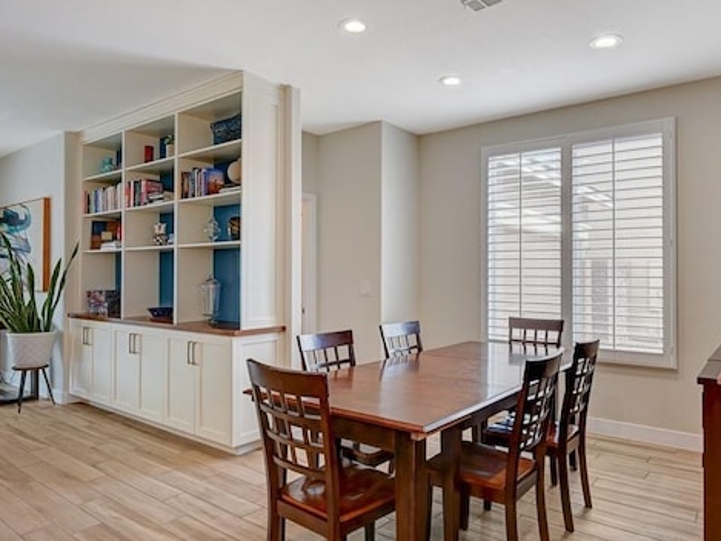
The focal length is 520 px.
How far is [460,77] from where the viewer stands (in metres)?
3.70

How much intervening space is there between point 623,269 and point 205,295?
11.1ft

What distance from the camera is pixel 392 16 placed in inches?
111

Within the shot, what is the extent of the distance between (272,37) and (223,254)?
2.00 meters

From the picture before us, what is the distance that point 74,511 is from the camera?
2.90 m

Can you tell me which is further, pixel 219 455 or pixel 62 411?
pixel 62 411

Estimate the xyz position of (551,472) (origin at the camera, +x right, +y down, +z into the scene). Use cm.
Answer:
(114, 121, 304)

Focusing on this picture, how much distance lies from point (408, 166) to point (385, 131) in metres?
0.44

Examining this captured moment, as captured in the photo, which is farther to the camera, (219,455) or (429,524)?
(219,455)

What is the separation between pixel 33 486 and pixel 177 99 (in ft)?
9.43

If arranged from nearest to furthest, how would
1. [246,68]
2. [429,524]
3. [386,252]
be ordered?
1. [429,524]
2. [246,68]
3. [386,252]

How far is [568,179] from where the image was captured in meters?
4.19

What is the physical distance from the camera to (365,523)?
185 centimetres

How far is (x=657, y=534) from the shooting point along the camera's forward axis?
2.46m

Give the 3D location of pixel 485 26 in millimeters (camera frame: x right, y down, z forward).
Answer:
(709, -1379, 2929)

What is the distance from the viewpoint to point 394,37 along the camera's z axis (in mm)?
3090

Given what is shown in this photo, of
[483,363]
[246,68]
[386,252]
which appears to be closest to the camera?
[483,363]

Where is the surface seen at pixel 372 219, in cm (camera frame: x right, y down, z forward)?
(12, -48, 484)

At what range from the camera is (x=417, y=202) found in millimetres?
5180

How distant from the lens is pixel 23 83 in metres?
4.00

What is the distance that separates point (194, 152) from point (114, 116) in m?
1.24

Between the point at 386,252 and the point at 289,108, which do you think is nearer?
the point at 289,108

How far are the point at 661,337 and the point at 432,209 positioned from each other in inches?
91.6
